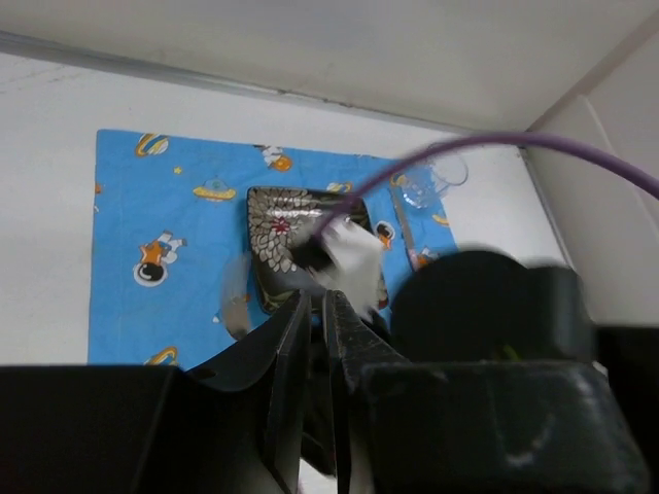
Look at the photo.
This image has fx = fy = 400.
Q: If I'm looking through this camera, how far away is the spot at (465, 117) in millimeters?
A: approximately 876 mm
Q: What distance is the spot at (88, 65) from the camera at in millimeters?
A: approximately 570 mm
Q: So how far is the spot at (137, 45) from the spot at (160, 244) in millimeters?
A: approximately 316 mm
